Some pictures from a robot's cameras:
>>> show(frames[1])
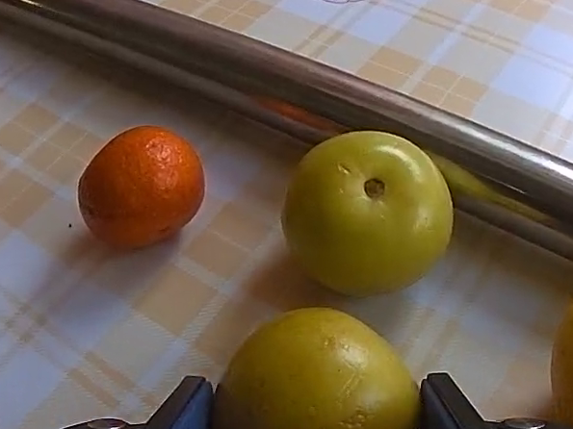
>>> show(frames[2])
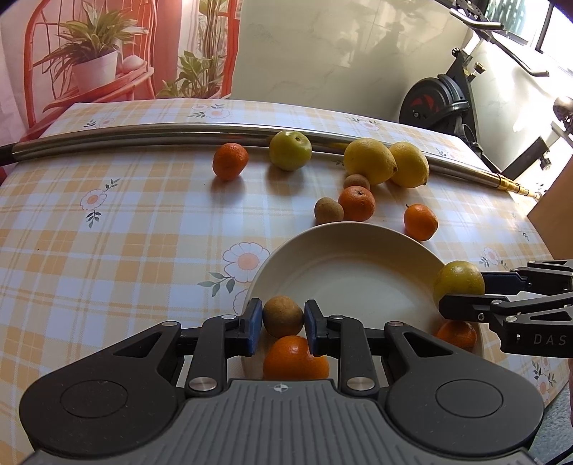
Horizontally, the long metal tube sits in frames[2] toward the left.
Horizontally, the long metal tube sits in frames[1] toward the right.
